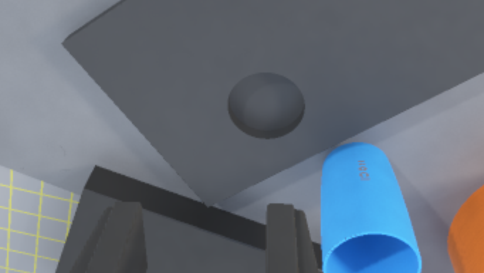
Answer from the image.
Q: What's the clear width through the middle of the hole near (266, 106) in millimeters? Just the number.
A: 40
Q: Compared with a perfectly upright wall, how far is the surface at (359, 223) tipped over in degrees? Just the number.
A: 0
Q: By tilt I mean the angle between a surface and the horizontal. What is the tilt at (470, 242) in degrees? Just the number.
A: 90
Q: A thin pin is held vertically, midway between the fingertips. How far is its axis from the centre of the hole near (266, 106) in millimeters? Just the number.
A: 74
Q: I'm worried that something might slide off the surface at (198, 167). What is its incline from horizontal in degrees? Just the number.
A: 0
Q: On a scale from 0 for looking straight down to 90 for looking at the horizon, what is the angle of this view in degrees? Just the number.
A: 35
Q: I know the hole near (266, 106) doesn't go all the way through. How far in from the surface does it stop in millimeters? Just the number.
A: 8
